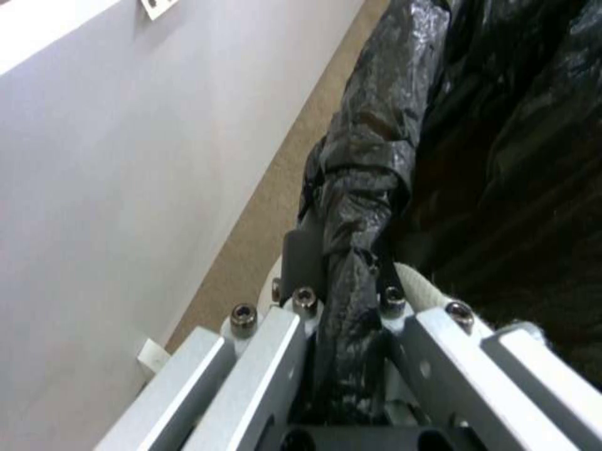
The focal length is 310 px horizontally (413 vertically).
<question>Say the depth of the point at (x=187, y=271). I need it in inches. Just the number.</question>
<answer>17.3</answer>
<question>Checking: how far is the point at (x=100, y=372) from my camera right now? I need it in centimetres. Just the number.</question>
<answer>30.4</answer>
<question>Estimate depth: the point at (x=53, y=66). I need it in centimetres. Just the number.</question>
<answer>14.5</answer>
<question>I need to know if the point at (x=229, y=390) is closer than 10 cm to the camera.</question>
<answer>Yes.</answer>
